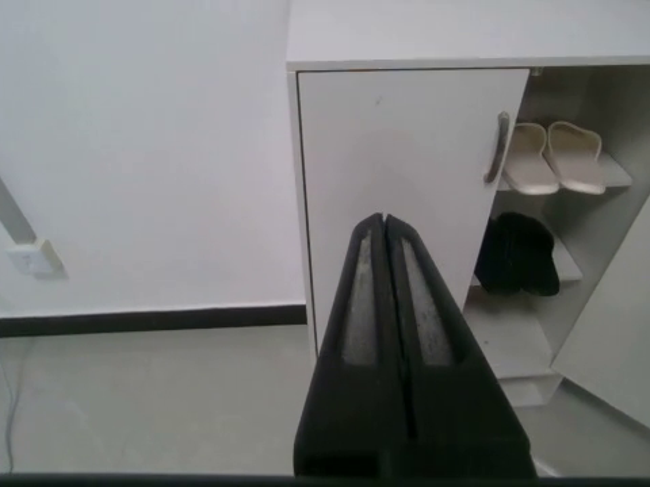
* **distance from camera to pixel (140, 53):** 26.3 in
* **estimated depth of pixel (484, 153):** 19.3 in
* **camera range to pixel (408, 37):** 17.9 in
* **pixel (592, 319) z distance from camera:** 28.0 in
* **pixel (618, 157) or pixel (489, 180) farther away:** pixel (618, 157)
